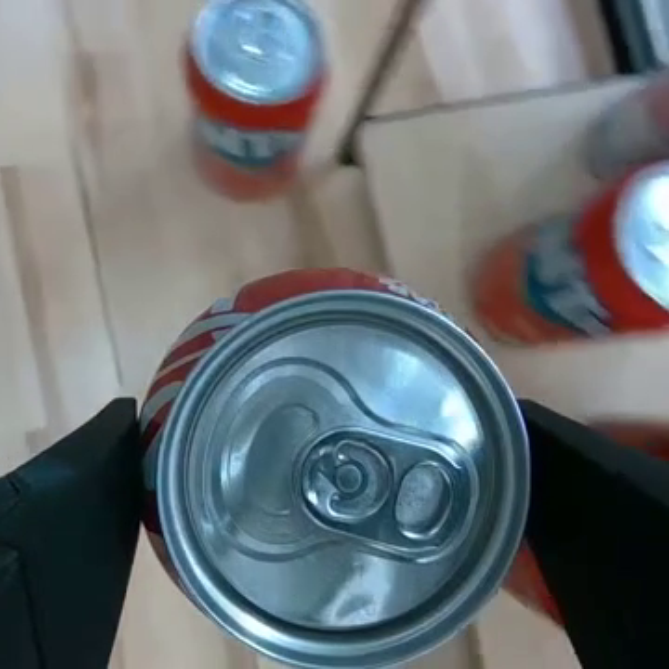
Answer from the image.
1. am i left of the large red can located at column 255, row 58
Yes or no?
no
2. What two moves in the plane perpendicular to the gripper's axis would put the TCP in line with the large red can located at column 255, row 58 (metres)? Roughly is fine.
The alignment correction needed for the large red can located at column 255, row 58 in the tool frame is 0.02 metres to the left and 0.07 metres up.
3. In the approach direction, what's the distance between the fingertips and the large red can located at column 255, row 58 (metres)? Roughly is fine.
Along the gripper's pointing direction, the large red can located at column 255, row 58 lies ahead of the fingertips by 0.18 metres.
